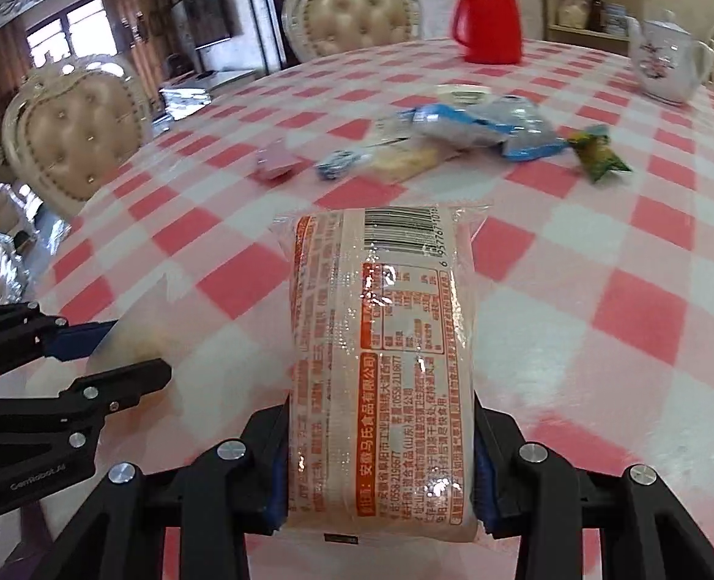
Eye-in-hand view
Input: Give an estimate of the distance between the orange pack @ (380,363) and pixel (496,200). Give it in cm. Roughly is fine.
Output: approximately 21 centimetres
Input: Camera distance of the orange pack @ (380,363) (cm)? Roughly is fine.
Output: approximately 9 centimetres
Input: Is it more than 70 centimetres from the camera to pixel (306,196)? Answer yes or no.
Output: no
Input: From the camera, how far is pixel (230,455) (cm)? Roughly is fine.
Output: approximately 8 centimetres
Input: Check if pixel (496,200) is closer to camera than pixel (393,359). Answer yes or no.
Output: no
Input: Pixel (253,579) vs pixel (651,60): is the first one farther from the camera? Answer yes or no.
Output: no
